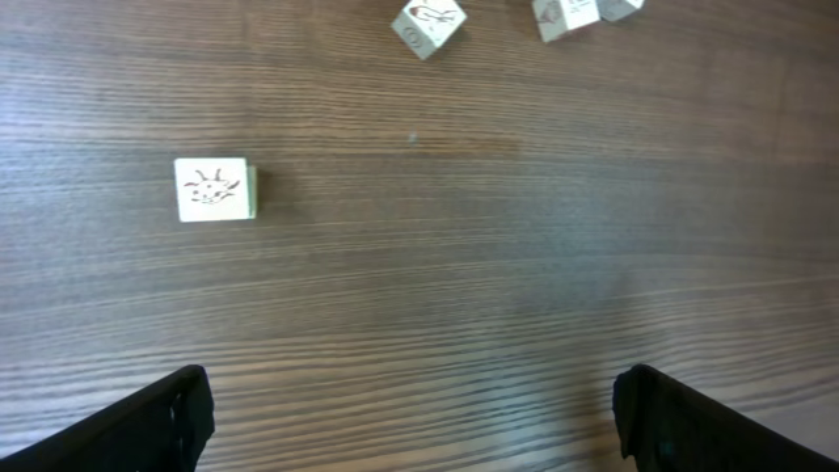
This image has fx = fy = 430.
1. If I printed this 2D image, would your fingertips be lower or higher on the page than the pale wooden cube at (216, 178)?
In the 2D image, the fingertips appear lower than the pale wooden cube at (216, 178).
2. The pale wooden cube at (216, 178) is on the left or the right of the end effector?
Should be left.
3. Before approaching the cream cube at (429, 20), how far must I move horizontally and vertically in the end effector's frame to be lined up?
You'd move 6mm to the right and 77mm up.
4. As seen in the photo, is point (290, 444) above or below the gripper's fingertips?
Point (290, 444) appears below the gripper's fingertips in the photo.
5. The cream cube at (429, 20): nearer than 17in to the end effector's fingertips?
Yes.
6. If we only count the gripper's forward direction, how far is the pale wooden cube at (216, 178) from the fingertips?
120mm from the fingertips.
